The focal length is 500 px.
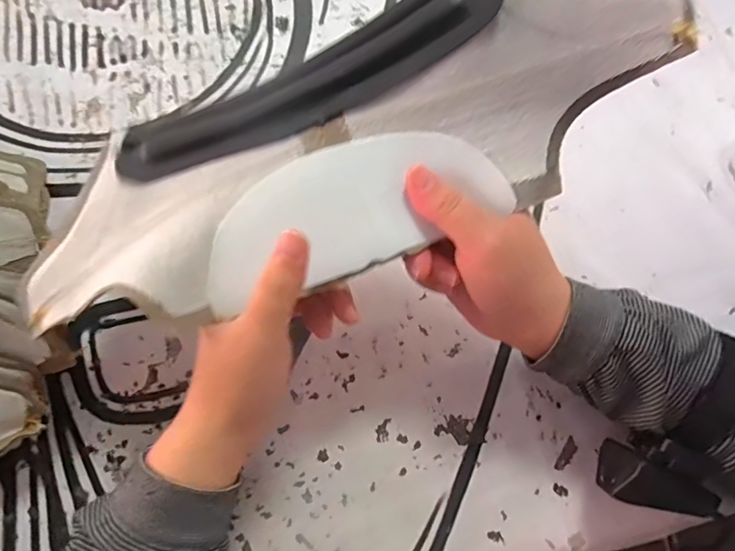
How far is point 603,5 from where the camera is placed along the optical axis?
0.248 meters

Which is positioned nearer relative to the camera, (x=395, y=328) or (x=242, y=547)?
(x=242, y=547)

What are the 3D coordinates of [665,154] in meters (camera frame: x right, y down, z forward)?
(0.259, -0.105, 0.431)

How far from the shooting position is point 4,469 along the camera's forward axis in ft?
1.070

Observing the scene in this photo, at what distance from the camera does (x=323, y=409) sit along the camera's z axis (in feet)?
1.132

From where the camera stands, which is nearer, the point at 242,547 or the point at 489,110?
the point at 489,110

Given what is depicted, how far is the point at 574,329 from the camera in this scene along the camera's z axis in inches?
10.96

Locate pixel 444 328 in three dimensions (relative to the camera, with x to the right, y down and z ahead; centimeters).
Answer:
(5.7, 3.9, 36.8)

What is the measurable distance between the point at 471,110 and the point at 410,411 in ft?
0.664

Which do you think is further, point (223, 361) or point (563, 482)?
point (563, 482)

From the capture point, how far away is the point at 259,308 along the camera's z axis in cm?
23.9

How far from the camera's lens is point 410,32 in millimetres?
276

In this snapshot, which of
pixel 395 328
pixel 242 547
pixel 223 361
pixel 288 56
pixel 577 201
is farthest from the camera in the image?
pixel 288 56

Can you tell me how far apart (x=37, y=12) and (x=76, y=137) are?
0.471ft

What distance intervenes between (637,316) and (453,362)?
0.125 m

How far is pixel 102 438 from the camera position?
0.335m

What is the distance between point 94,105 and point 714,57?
1.855 feet

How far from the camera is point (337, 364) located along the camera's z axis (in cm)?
35.6

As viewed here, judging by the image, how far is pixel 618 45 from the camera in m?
0.251

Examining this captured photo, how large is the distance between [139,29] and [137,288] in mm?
320

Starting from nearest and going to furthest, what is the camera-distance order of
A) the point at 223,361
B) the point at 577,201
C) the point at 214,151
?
the point at 223,361
the point at 214,151
the point at 577,201

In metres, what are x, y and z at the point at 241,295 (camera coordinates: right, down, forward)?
(-0.066, 0.010, 0.260)

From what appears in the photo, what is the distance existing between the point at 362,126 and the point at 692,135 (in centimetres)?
33.4
